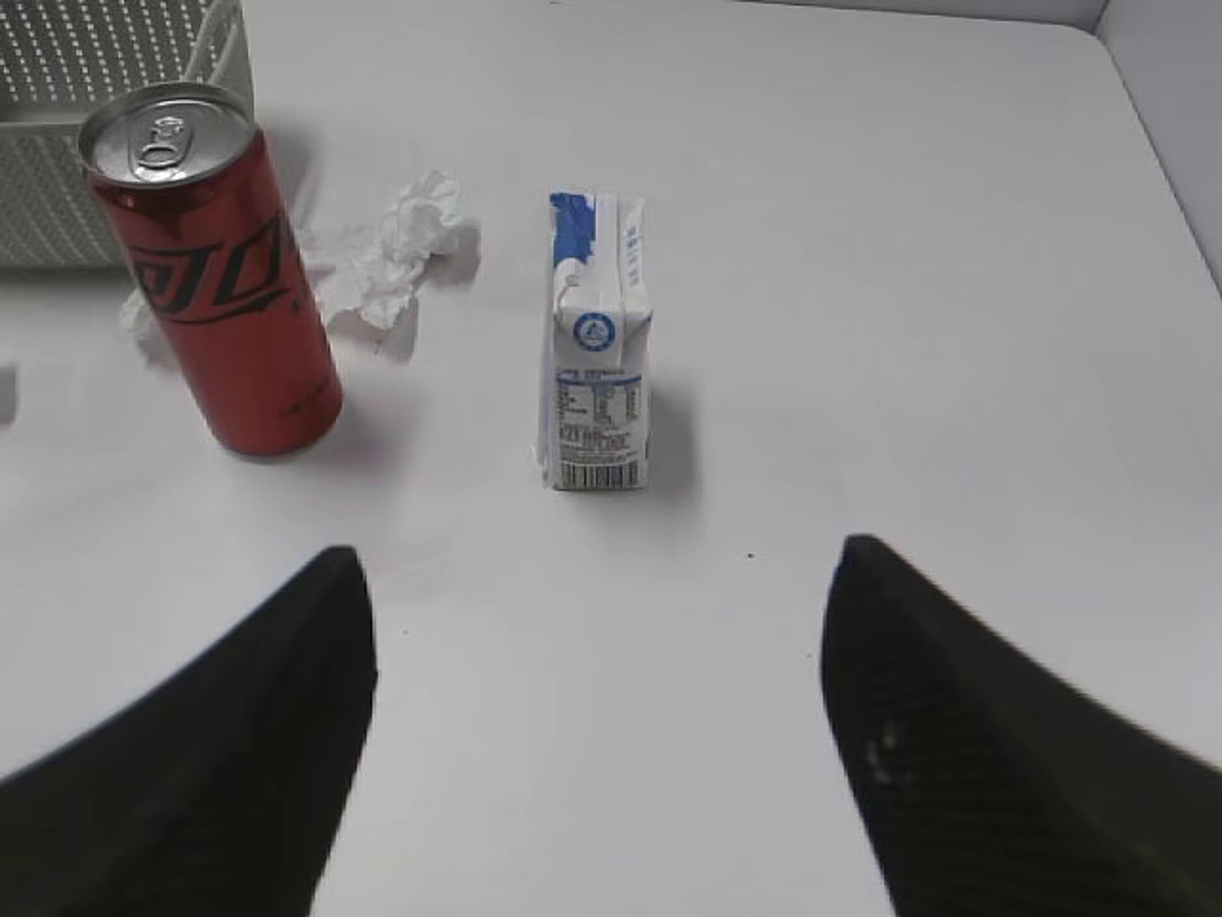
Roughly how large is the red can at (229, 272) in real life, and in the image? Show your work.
True size ≈ 14.5 cm
Opposite edges: (143, 88), (309, 442)
Size in the image = sqrt((309 - 143)^2 + (442 - 88)^2) = 391 px
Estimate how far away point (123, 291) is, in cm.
44.9
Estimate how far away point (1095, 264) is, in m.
0.488
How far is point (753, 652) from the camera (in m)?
0.344
